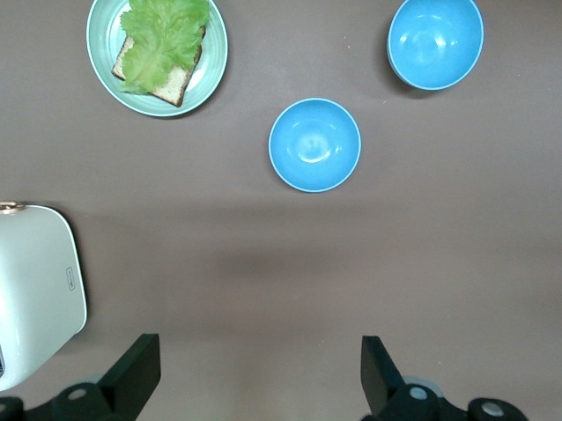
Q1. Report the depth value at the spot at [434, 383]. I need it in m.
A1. 0.646 meters.

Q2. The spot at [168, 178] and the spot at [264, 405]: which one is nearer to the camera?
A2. The spot at [168, 178].

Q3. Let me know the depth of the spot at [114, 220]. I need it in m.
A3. 0.567 meters.

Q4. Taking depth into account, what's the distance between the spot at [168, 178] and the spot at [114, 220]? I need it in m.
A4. 0.117 meters.

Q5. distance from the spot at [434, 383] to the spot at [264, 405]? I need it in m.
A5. 0.330 meters.

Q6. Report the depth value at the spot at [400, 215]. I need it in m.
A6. 0.577 meters.

